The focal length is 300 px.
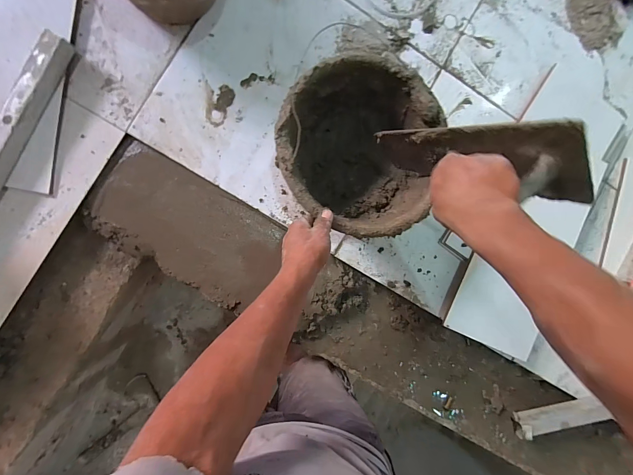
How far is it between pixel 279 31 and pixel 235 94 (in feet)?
0.55

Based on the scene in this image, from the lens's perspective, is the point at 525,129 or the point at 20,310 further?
the point at 20,310

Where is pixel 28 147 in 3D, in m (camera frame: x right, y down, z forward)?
(-0.555, -0.173, 0.571)

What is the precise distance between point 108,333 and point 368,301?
2.070 feet

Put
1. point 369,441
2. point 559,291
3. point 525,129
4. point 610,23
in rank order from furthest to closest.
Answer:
1. point 610,23
2. point 369,441
3. point 525,129
4. point 559,291

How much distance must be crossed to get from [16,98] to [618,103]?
1334 millimetres

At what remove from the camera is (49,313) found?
0.65 metres

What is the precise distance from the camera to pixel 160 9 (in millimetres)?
584

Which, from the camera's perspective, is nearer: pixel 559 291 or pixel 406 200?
pixel 559 291

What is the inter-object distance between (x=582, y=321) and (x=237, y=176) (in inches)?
23.01

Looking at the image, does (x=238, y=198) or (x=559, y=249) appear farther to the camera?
(x=238, y=198)

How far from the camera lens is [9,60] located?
562 mm

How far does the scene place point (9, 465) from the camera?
649 millimetres

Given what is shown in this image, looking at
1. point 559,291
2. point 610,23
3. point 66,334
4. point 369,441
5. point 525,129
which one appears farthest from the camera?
point 610,23

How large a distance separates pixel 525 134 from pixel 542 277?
15.2 centimetres

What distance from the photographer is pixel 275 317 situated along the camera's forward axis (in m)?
0.32

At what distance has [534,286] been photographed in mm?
258

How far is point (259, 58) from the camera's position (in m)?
0.64

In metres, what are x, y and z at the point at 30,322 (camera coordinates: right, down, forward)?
(-0.616, 0.184, 0.638)

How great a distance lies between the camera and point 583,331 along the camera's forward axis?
22.9 cm

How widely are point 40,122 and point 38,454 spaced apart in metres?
0.79

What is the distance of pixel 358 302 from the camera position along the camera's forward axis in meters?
0.70

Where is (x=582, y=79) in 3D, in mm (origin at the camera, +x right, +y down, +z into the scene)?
(649, -386, 727)
